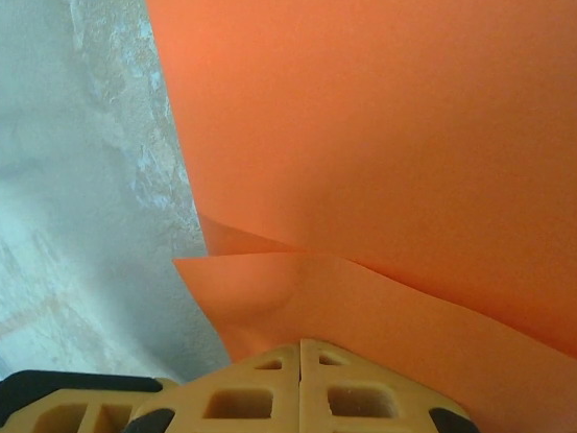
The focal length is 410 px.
### How far back is the spot at x=34, y=48 relative to the spot at x=51, y=429, as seen by the camera?
A. 4.7 cm
B. 2.8 cm
B

### Which has the lower depth value, the paper at pixel x=408, y=121 or the spot at x=326, y=318?
A. the paper at pixel x=408, y=121
B. the spot at x=326, y=318
A

### Checking: how far is the spot at x=341, y=302 from my camera right now?
A. 4.3 cm
B. 7.9 cm
C. 14.6 cm
B

### What's the camera's distance to the spot at x=257, y=61?
A. 7.2 cm
B. 11.3 cm
C. 17.6 cm
D. 27.5 cm
A

### What depth would a depth sensor at the camera report for the spot at x=105, y=334?
A. 19.2 cm
B. 12.5 cm
A

### The spot at x=415, y=360: more than 3 cm from the lens or not?
A. Yes
B. No
A

### How far is the spot at x=34, y=48 located from the paper at pixel x=408, y=121?
A. 12.9 cm
B. 6.4 cm
C. 26.0 cm
A

